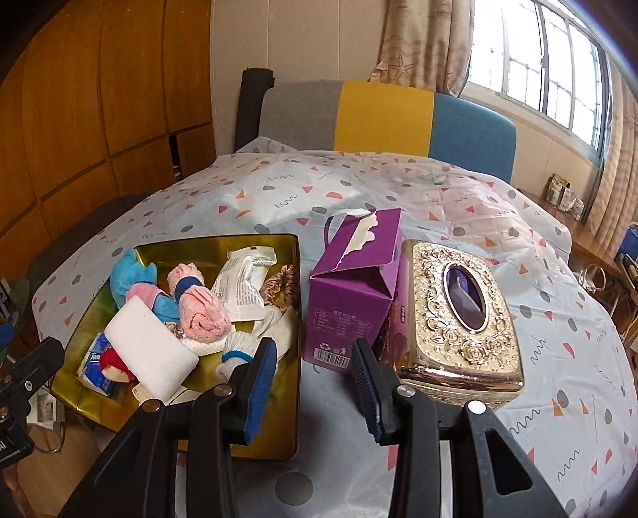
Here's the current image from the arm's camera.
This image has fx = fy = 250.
Give me the range from the camera to the spot at (192,467). Report lengths in m.

0.042 meters

please estimate depth for the spot at (293,293)
Report lengths in m.

0.297 meters

i need the depth for the spot at (298,460)
Report lengths in m.

0.166 meters

I need to know which is nearer the camera, the spot at (138,392) or the spot at (150,108).

The spot at (138,392)

Is the spot at (193,118) nearer to the point the photo was taken from than the spot at (386,147)?

No

What's the straight distance from the spot at (298,460) over to the spot at (138,392)? Report lengths in m.

0.157 meters

